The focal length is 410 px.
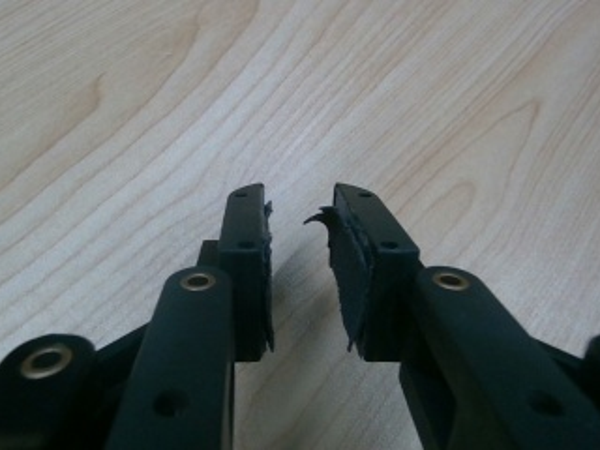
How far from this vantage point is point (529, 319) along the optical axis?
11.6 centimetres

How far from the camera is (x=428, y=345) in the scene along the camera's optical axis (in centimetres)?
7.2

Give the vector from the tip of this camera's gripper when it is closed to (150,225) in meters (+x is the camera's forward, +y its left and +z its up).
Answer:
(0.012, 0.048, 0.002)

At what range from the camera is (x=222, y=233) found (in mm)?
81

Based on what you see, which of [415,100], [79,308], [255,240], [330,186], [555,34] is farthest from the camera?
[555,34]

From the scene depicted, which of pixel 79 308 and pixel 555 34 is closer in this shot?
pixel 79 308

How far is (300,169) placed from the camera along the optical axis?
0.449ft

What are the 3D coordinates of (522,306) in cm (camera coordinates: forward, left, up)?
(11.8, -6.2, -2.3)

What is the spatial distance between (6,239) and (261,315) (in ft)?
0.31

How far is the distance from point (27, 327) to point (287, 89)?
0.12 m

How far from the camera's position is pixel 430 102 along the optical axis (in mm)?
155

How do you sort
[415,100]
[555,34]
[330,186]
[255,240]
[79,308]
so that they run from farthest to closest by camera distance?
[555,34], [415,100], [330,186], [79,308], [255,240]

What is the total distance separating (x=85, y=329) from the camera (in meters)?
0.11

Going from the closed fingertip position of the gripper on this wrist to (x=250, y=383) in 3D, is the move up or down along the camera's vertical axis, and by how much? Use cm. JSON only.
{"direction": "down", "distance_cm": 3.9}

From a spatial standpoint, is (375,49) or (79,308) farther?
(375,49)

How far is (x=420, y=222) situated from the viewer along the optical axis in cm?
13.0

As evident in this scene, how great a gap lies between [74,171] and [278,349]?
9.0 cm

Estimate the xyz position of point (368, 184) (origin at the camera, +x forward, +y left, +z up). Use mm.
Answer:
(136, -22, 13)

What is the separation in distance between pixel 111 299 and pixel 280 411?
0.06m

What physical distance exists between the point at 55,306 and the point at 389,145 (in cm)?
11.7

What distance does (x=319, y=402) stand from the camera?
0.10 metres

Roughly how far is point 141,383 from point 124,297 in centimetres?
6.8

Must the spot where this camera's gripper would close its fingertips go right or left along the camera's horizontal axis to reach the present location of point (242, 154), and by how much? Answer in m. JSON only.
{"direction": "left", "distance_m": 0.021}

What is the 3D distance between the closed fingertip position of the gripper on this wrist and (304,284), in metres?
0.02

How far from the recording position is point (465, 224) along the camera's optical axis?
0.13m

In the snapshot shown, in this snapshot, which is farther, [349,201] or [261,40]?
[261,40]

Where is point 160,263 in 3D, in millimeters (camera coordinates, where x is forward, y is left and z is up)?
(118, 42, -11)
